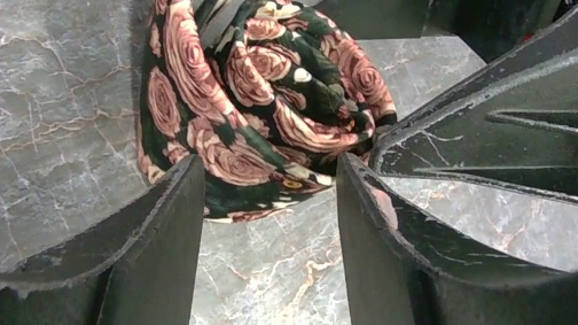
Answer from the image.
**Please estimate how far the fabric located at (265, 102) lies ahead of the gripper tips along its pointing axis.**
0.016 m

